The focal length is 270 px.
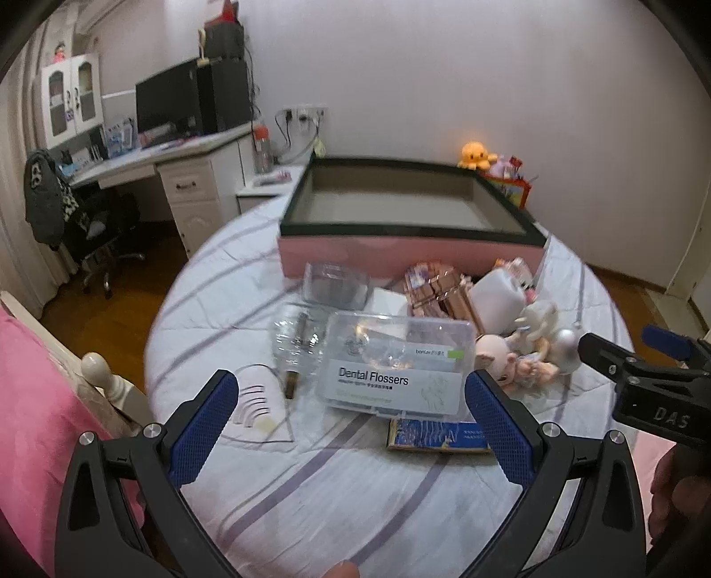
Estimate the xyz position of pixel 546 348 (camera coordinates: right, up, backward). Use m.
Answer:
(0.156, -0.044, -0.172)

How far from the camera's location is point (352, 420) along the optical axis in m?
0.160

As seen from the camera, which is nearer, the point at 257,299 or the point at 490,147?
the point at 257,299

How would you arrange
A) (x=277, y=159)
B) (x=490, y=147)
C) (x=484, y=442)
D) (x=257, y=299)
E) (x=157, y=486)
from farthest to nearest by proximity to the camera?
1. (x=277, y=159)
2. (x=490, y=147)
3. (x=257, y=299)
4. (x=484, y=442)
5. (x=157, y=486)

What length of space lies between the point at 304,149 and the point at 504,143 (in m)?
1.079

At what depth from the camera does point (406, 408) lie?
136 mm

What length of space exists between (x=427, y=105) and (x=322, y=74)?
54.1 centimetres

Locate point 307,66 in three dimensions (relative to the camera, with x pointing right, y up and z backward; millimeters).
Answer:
(-204, 1125, -1004)

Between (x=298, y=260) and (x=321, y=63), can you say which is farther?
(x=321, y=63)

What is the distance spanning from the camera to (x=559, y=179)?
3.800 ft

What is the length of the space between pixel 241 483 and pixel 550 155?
1774mm

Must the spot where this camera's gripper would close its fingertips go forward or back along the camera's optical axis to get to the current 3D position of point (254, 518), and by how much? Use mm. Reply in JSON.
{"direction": "back", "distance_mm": 22}

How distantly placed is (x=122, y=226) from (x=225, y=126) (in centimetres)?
90.8

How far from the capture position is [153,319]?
44.01 inches

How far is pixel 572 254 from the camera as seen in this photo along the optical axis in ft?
1.052

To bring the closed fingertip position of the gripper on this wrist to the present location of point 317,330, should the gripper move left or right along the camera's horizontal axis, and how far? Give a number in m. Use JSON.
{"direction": "left", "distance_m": 0.024}

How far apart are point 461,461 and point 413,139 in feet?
4.653

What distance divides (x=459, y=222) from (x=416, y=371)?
281 mm

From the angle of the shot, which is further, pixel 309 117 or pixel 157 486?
pixel 309 117

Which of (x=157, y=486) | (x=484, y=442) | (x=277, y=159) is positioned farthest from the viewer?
(x=277, y=159)

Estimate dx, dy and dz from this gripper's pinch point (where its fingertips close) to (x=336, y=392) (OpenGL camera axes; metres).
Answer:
(-0.007, -0.021, -0.016)

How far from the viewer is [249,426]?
0.497 feet

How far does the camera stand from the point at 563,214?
128.7 cm

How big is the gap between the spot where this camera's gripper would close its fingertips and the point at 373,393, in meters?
0.027

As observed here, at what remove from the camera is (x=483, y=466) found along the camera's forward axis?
13.1 cm

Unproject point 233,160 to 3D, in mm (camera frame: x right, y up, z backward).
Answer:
(-521, 598, -1057)

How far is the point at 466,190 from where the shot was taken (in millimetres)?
420
